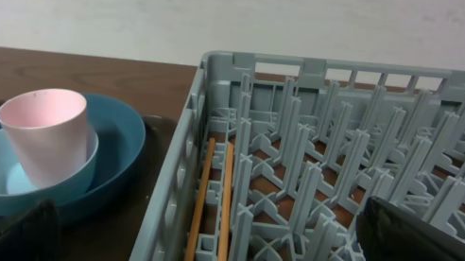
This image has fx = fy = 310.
<question>how much left or right till im lined up with the pink cup near (x=42, y=117)
[A] 16.8 cm to the left
[B] 16.8 cm to the right</question>
<answer>A</answer>
<question>Distance from the jaw tips to the pink cup near (x=42, y=117) along the approach axis?
[A] 58.2 cm
[B] 35.0 cm
[C] 21.0 cm</question>
<answer>C</answer>
